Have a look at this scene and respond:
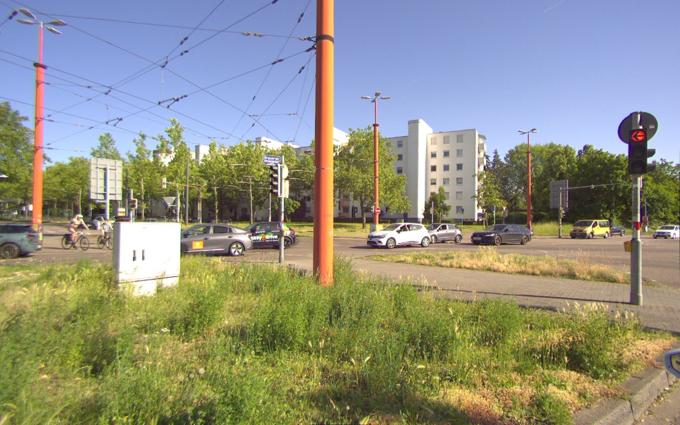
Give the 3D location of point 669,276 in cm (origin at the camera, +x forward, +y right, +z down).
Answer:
(977, 916, 164)

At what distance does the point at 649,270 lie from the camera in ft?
35.0

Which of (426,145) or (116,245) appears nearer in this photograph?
(116,245)

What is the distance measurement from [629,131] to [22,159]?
260 ft

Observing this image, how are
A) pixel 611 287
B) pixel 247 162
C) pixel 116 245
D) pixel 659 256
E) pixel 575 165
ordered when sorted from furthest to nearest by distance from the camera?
pixel 575 165, pixel 247 162, pixel 659 256, pixel 611 287, pixel 116 245

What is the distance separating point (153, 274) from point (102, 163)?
28414 mm

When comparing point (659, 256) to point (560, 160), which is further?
point (560, 160)

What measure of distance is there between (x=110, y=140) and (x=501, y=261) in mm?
62985

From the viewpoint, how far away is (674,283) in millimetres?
8538

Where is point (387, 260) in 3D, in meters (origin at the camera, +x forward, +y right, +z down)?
(12.58, 1.63, 1.58)

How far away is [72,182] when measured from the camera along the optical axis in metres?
62.4

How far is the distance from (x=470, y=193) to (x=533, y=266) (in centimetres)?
5168

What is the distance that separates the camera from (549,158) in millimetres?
78581

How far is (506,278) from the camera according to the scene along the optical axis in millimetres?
9001

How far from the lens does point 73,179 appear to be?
60.7 metres

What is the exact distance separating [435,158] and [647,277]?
6590 cm

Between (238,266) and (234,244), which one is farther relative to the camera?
(234,244)

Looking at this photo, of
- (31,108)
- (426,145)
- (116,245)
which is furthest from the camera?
(426,145)

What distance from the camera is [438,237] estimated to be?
25.9 meters

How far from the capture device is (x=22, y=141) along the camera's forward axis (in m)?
59.0

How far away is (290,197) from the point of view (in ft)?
242

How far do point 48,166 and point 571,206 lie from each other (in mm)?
97431

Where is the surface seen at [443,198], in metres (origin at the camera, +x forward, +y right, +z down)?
(71.94, 20.84, -3.35)
